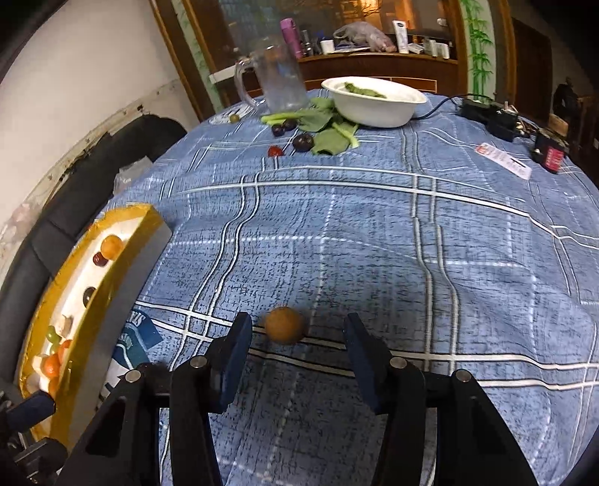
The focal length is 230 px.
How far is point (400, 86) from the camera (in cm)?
26.0
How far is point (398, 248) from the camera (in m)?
0.144
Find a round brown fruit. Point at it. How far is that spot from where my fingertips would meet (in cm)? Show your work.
Where the fingertips would meet: pixel (297, 321), depth: about 12.9 cm
Round brown fruit: pixel (284, 324), depth: about 11.5 cm
Ahead = object depth - fingertip depth = 11.5 - 12.9 = -1.4 cm
Right of the fingertips: about -0.7 cm
Down from the fingertips: about -0.2 cm
Distance = sqrt(ahead^2 + right^2 + down^2) = sqrt((-1.4)^2 + (-0.7)^2 + (-0.2)^2) = 1.6 cm
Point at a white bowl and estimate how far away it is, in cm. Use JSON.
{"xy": [374, 103], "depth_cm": 22.0}
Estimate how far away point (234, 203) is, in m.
0.217
